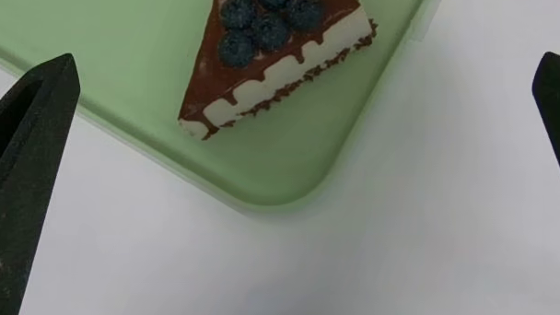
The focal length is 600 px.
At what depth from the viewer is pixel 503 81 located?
279mm

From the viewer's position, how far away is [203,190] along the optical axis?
29.0cm

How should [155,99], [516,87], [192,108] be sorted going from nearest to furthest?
1. [192,108]
2. [516,87]
3. [155,99]

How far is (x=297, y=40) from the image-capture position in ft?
0.813

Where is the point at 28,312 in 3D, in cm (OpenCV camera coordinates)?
(-12.3, 7.5, 29.4)

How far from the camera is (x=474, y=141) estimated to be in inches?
10.87

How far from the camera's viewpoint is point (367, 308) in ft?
0.890

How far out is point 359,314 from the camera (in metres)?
0.271

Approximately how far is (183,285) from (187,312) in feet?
0.041

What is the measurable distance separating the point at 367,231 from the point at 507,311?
0.216ft

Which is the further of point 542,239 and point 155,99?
point 155,99

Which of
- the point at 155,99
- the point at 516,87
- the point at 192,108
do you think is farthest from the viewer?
the point at 155,99

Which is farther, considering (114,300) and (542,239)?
(114,300)

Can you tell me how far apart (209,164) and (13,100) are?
19.5 centimetres

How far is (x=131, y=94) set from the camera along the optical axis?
0.303 metres

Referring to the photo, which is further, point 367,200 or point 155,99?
point 155,99

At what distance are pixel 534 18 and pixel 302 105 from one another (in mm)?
116

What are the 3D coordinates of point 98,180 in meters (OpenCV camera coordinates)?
(-0.092, 0.012, 0.300)

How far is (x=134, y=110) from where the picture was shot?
11.86 inches

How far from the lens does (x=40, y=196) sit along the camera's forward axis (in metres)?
0.098

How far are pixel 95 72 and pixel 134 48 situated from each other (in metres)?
0.024

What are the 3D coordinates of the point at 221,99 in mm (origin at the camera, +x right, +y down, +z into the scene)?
(-25, -25, 254)
